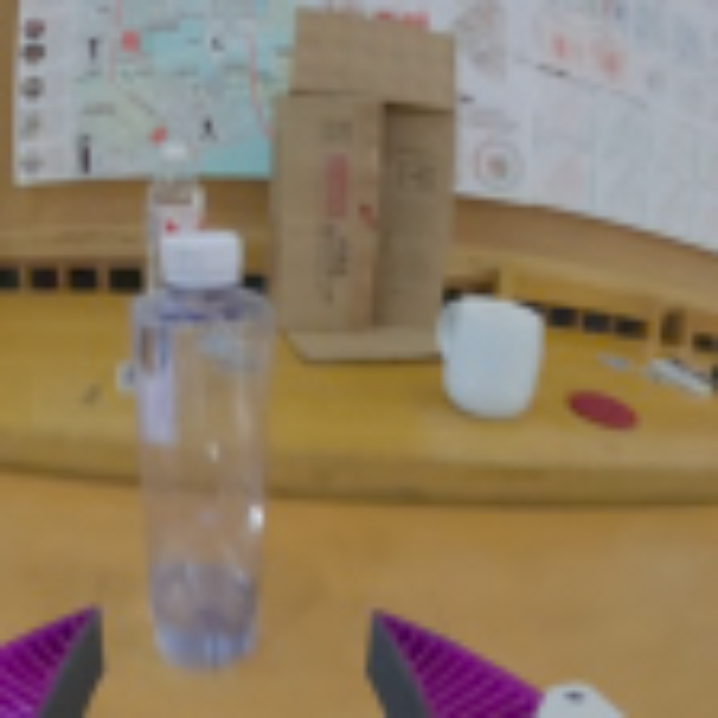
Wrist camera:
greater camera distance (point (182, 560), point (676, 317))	point (676, 317)
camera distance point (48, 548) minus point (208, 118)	-0.444m
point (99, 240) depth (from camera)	0.842m
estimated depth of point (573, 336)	0.879m
